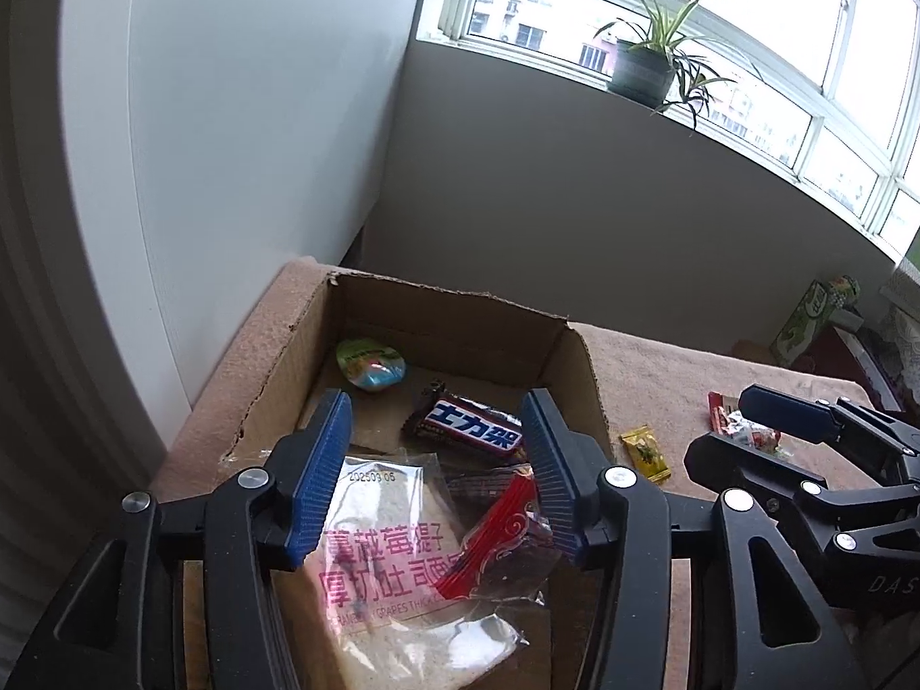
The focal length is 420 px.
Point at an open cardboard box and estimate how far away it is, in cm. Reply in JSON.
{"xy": [444, 301], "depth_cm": 26.7}
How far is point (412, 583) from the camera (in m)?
0.12
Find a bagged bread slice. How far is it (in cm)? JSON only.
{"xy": [390, 570], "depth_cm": 12.6}
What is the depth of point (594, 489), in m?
0.07
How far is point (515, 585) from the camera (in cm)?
13.1
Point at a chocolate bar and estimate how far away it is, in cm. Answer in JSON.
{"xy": [471, 427], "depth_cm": 22.8}
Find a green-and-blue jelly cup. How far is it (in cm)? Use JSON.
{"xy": [370, 366], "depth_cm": 25.3}
